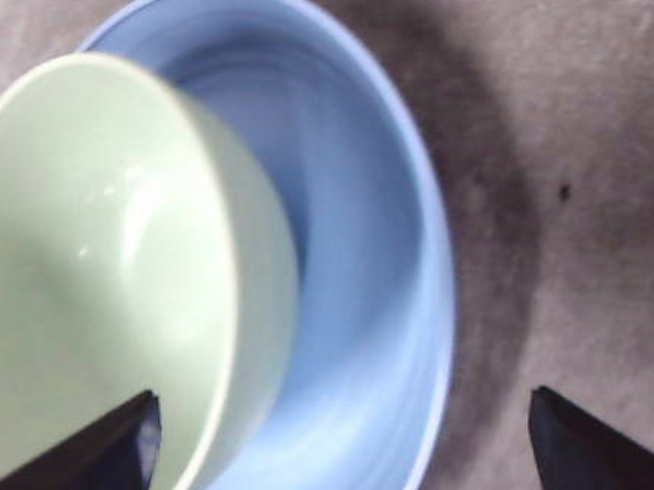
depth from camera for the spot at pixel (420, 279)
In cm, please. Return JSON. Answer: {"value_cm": 18}
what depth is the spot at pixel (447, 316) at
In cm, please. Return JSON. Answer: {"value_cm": 16}
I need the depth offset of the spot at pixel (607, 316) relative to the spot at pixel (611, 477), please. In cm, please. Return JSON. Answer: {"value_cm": 7}
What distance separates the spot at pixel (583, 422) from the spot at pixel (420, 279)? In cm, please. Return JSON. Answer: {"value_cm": 8}
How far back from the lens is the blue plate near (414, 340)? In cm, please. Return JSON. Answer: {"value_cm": 18}
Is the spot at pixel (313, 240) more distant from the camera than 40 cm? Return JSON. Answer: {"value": false}
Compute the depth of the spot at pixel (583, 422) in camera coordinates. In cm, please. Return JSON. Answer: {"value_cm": 10}
